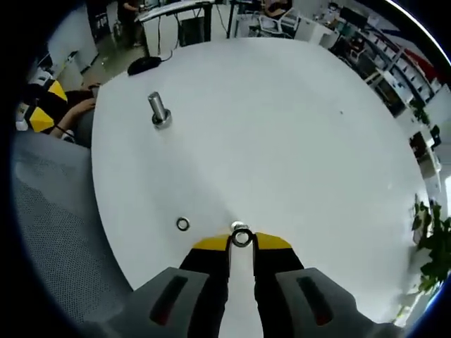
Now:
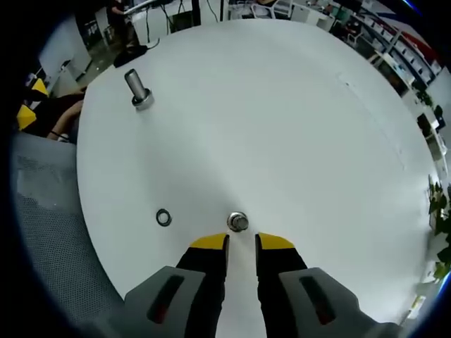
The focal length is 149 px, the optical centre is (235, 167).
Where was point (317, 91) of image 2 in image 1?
[312, 122]
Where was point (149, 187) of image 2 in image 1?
[170, 199]
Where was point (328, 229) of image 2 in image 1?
[309, 239]
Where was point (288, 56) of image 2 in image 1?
[291, 85]
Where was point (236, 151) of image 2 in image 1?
[241, 175]
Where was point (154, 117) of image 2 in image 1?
[173, 138]
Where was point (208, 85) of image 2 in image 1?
[220, 113]
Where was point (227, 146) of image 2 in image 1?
[235, 170]
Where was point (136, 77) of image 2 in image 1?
[159, 100]
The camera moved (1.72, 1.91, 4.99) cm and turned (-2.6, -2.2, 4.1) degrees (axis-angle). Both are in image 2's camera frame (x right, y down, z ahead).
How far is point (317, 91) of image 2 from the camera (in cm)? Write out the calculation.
Match in image 1: (312, 122)
Lens distortion: too large to triangulate
Depth: about 21.8 cm
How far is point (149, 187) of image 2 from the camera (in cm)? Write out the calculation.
Match in image 1: (170, 199)
Lens distortion: too large to triangulate
Depth: about 15.0 cm
